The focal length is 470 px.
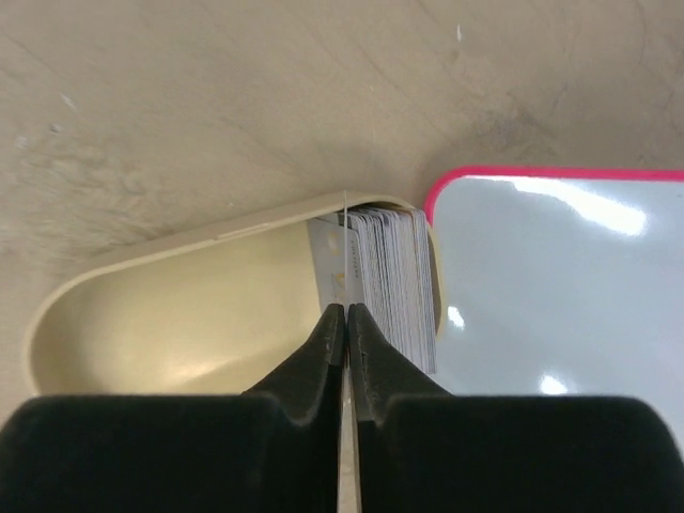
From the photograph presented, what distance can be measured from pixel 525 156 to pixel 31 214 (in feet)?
0.925

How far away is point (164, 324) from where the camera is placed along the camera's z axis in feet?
0.770

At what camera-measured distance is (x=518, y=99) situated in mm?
296

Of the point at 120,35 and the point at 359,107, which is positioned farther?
the point at 359,107

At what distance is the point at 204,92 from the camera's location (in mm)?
222

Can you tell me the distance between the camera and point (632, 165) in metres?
0.352

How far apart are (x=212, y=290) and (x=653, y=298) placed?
230 mm

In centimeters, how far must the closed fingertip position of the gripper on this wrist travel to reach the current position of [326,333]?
3.7

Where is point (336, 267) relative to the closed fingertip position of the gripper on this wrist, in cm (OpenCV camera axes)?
(-0.4, -1.2, 7.8)

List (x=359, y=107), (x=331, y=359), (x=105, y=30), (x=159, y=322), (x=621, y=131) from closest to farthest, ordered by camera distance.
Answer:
(x=331, y=359)
(x=105, y=30)
(x=159, y=322)
(x=359, y=107)
(x=621, y=131)

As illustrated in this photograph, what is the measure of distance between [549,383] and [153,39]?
26.7cm

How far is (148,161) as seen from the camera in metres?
0.218

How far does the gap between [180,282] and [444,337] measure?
0.491 ft

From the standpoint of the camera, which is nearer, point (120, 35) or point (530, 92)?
point (120, 35)

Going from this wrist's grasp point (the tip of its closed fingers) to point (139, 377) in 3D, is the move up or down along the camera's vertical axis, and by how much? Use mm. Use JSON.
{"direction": "down", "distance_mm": 44}

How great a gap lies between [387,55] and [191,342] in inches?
7.33

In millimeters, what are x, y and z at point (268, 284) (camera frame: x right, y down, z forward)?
(-39, 15, 248)

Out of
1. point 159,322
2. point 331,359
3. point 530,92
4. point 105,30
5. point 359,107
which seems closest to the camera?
point 331,359

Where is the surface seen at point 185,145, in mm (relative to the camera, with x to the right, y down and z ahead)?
(-75, -53, 223)

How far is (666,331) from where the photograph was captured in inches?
9.36

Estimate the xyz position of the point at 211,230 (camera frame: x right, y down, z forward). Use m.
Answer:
(-0.065, -0.013, 0.231)

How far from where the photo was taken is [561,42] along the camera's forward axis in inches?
11.81

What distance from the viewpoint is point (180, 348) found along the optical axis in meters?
0.241

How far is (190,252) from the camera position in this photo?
23.2cm

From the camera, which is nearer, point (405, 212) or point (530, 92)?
point (405, 212)

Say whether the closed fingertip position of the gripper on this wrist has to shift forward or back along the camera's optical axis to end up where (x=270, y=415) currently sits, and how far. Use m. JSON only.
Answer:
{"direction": "back", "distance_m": 0.115}

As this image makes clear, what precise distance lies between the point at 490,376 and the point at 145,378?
18.9 cm
